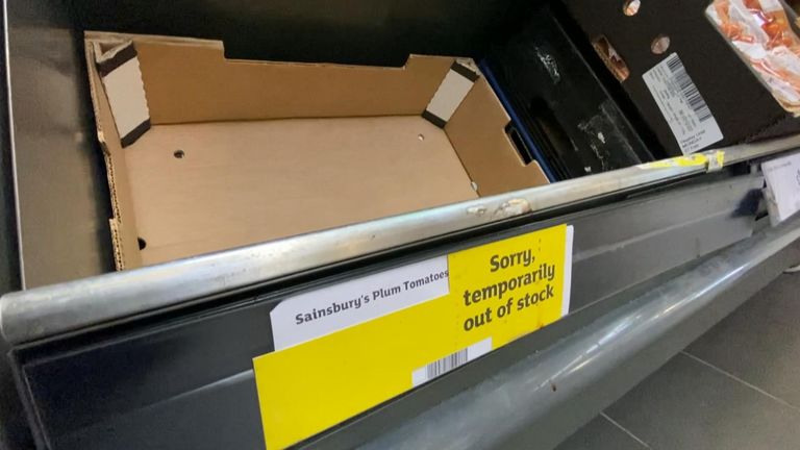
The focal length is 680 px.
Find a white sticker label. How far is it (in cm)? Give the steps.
Location: (357, 302)
Edges: (272, 329), (447, 273)
Span in pixels = sqrt((447 - 272)^2 + (329 - 273)^2) = 184 px
Actual span: about 10.2 cm
Depth = focal length * actual span / span in pixels = 680 * 10.2 / 184 = 37.7 cm
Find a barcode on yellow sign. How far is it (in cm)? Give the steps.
Location: (450, 361)
Edges: (411, 380), (491, 343)
Span in pixels = sqrt((491 - 411)^2 + (380 - 343)^2) = 88 px
Actual span: about 5.6 cm
Depth = focal length * actual span / span in pixels = 680 * 5.6 / 88 = 43.3 cm
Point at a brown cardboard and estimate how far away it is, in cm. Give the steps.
Location: (286, 149)
Edges: (108, 155), (536, 168)
Span in pixels = sqrt((536 - 108)^2 + (168 - 155)^2) = 428 px
Actual span: about 43.5 cm
Depth = focal length * actual span / span in pixels = 680 * 43.5 / 428 = 69.1 cm
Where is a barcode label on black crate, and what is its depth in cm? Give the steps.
Location: (682, 105)
Edges: (658, 63), (704, 147)
Span in pixels = sqrt((704 - 658)^2 + (147 - 63)^2) = 96 px
Actual span: about 8.9 cm
Depth = focal length * actual span / span in pixels = 680 * 8.9 / 96 = 63.0 cm
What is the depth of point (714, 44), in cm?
58.9
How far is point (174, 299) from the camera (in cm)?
32.9
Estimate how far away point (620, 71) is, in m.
0.68
